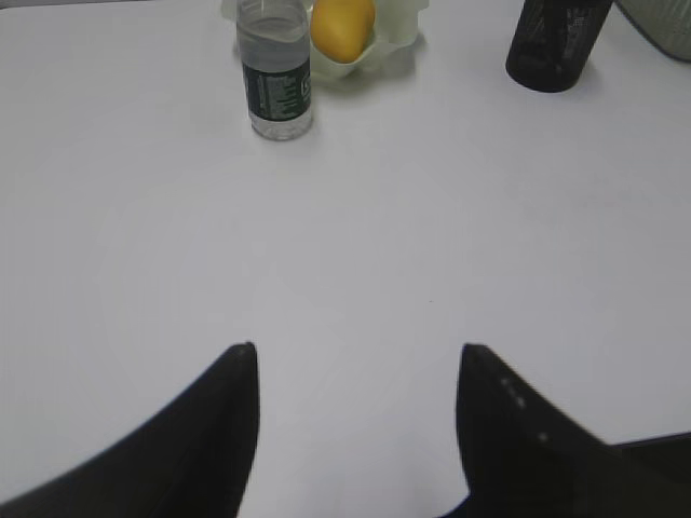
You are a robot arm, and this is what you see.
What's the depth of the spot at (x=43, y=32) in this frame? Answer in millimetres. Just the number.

601

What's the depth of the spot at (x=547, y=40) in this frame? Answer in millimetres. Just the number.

516

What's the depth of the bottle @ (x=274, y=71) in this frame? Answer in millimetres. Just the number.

437

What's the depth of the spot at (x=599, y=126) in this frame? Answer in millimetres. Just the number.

526

